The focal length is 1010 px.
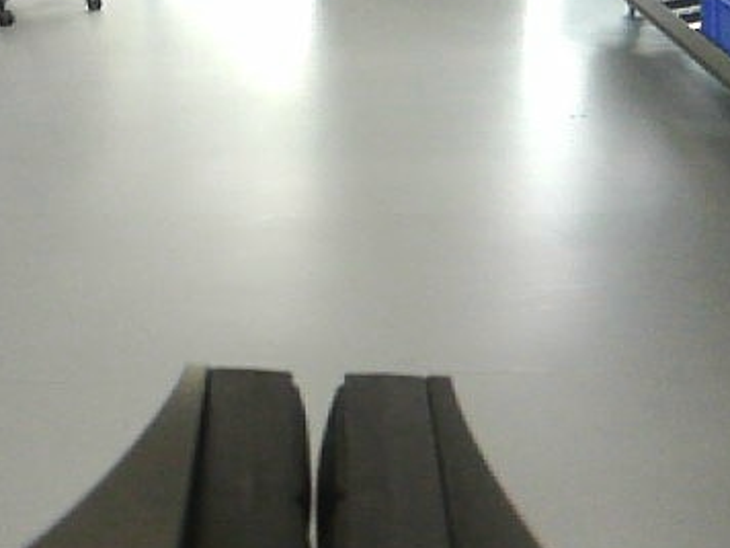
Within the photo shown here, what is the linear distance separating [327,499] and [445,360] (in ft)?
5.707

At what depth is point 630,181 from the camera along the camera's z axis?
8.118 ft

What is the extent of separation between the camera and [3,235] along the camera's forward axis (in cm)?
221.1

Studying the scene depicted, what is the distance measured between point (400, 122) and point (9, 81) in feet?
4.134

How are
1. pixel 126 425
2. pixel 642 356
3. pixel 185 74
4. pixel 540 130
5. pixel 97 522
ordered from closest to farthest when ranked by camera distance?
1. pixel 97 522
2. pixel 126 425
3. pixel 642 356
4. pixel 540 130
5. pixel 185 74

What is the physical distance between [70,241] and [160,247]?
20.9cm

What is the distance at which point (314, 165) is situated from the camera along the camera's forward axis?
255.9 cm

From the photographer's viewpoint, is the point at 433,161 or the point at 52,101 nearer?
the point at 433,161

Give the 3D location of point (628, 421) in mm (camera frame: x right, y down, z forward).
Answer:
(422, 237, 1691)

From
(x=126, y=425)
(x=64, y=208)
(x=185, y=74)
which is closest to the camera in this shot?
(x=126, y=425)

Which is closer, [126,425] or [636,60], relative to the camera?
[126,425]

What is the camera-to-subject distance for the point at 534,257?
2.151m

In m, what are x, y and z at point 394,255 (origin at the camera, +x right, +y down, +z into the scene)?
(0.063, -0.039, 2.156)

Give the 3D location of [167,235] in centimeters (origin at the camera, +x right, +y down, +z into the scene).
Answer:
(-44.0, -8.6, 221.9)

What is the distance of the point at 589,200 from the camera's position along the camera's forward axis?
2385 mm

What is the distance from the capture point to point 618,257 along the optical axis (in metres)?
2.152

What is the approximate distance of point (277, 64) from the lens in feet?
10.537

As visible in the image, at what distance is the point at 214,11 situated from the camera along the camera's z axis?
375.6 cm

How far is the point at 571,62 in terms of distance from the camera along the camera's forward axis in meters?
3.208

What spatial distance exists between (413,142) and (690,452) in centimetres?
127.4

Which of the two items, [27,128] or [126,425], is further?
[27,128]

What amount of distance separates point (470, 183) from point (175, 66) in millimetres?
1237

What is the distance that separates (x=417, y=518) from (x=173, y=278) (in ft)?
6.578
